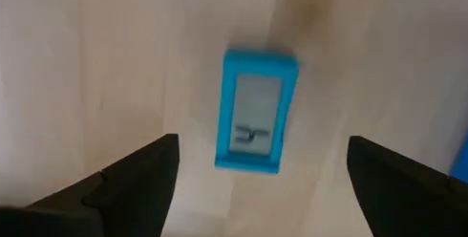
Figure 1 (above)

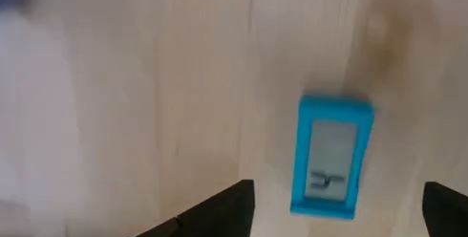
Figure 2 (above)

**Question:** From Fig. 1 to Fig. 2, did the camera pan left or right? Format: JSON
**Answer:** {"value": "left"}

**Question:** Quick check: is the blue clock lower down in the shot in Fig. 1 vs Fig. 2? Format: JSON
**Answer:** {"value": "no"}

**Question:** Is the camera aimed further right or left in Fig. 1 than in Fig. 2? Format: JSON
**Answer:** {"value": "right"}

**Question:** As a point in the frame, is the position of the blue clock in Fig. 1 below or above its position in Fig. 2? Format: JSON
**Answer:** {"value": "above"}

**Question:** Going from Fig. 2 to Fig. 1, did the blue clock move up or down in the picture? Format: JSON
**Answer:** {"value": "up"}

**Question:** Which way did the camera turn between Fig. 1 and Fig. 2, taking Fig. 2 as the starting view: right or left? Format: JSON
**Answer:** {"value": "right"}

